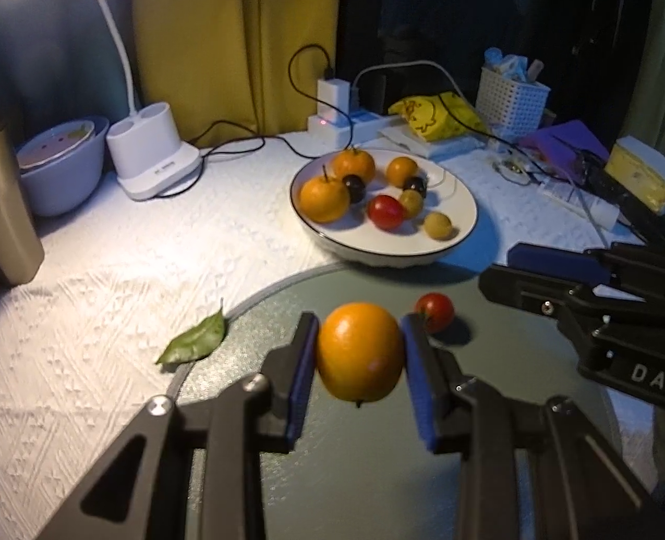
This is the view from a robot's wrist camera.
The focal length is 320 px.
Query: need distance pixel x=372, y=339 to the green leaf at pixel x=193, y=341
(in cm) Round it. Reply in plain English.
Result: Roughly 15 cm.
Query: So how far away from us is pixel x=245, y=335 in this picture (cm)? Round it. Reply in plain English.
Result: Roughly 21 cm from the viewpoint.
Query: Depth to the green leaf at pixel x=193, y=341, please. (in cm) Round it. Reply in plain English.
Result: Depth: 20 cm.
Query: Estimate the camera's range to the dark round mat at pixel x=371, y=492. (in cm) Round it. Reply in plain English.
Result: Maybe 14 cm.
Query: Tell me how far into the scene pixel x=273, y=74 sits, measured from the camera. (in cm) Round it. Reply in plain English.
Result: About 37 cm.
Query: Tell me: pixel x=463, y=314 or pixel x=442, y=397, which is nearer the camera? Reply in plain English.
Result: It looks like pixel x=442, y=397 is nearer.
